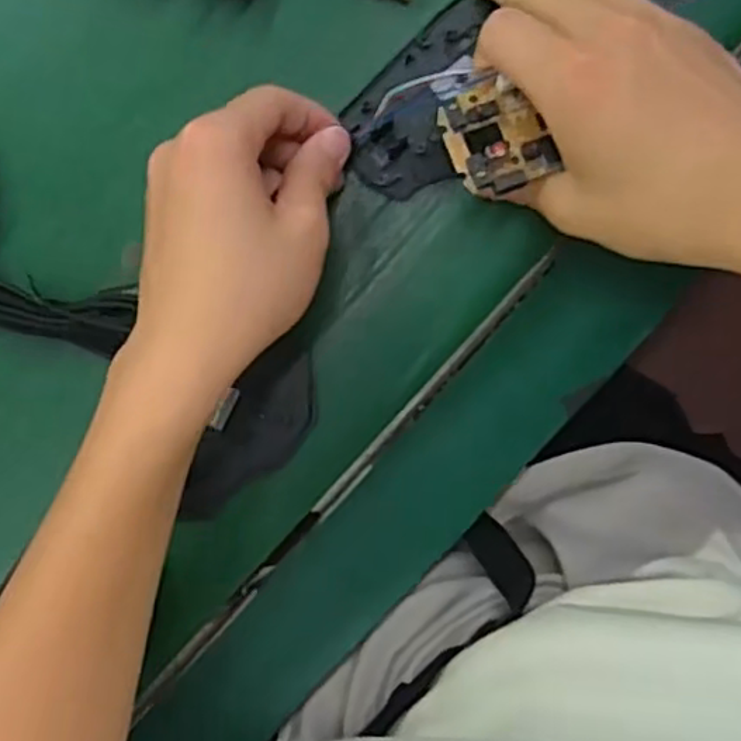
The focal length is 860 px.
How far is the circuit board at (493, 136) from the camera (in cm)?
34.7
